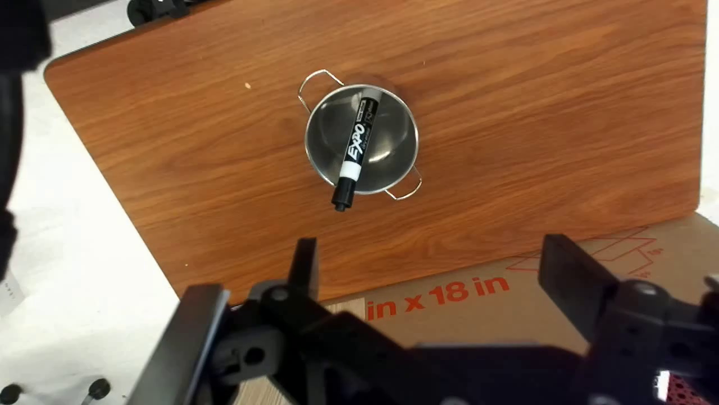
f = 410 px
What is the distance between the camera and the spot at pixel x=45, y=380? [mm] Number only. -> 1827
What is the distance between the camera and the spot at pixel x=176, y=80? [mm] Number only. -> 396
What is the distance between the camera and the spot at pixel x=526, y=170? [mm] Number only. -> 425
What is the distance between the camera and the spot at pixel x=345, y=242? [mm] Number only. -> 472
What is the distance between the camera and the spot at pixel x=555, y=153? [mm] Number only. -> 415
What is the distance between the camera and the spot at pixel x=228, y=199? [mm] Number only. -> 452
